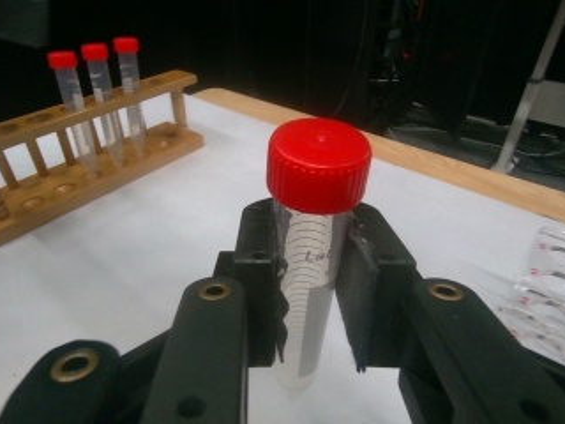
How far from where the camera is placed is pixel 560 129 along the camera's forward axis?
70.51 inches

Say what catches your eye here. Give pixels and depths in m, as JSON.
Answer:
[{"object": "capped tube", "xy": [309, 264], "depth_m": 0.075}]

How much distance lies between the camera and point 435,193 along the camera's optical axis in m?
0.384

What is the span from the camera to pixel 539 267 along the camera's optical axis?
0.668ft

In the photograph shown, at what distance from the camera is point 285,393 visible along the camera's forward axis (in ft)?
0.713

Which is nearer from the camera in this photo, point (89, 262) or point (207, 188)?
point (89, 262)

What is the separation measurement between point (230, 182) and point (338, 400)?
24.3 cm

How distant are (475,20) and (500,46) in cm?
44.8

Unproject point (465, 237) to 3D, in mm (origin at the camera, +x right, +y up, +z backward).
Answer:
(155, -22, -330)

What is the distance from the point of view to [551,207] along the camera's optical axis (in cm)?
40.0

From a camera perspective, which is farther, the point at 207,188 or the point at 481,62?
the point at 481,62

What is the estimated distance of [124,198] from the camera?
1.217ft

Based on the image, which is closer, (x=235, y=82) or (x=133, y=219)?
(x=133, y=219)

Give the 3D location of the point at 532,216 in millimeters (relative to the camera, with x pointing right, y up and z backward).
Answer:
(227, -4, -356)

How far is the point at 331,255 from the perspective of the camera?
0.246 feet

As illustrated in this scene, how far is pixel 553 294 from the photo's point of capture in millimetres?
191

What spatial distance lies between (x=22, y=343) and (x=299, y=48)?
149.7cm
